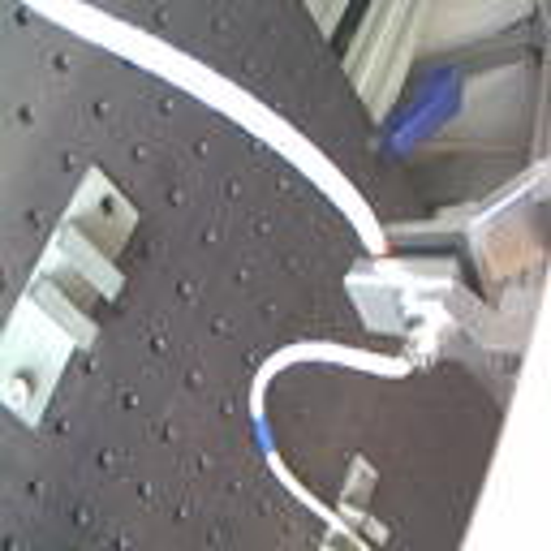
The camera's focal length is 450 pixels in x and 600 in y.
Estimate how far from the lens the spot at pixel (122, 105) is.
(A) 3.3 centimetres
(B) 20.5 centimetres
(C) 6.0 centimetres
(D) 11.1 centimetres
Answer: B
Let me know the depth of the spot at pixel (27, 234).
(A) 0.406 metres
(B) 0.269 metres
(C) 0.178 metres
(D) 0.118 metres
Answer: C
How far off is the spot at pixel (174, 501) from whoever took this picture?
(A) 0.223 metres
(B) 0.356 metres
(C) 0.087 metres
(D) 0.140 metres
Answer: A
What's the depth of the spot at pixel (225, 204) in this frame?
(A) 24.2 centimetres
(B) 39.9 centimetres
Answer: A
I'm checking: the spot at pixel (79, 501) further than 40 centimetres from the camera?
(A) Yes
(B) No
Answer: B
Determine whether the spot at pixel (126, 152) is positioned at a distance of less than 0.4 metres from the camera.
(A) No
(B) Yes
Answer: B
